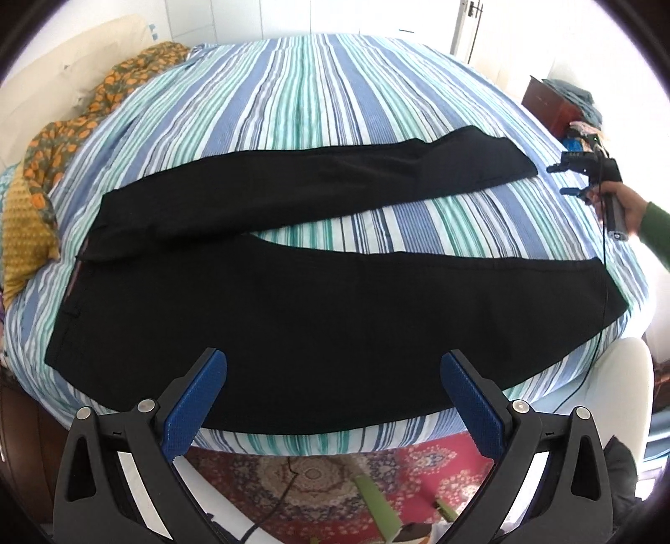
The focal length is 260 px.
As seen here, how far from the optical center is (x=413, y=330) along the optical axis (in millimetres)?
244

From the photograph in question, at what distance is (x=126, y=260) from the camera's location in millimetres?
275

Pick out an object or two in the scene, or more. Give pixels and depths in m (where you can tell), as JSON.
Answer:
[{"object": "striped bed", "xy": [302, 101], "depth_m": 0.488}, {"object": "red patterned rug", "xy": [335, 477], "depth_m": 0.523}, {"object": "cable", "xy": [606, 296]}]

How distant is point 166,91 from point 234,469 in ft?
3.845

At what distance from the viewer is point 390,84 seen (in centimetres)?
55.9

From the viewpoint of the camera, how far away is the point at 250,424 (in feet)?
0.648

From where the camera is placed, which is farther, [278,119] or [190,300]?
[278,119]

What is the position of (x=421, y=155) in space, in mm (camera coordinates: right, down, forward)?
(152, -207, 389)

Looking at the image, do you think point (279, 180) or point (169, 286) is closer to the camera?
point (169, 286)

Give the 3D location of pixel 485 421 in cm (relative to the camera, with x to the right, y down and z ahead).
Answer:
(5.0, 4.8, 6.5)

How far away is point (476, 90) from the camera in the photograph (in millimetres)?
637

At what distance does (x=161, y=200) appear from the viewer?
1.077 ft

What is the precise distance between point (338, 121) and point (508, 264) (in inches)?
15.57

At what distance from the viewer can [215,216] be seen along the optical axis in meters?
0.302

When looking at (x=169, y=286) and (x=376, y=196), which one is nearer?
(x=169, y=286)

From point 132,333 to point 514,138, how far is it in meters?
0.858

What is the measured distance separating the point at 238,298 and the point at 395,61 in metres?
1.013

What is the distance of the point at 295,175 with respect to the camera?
355mm
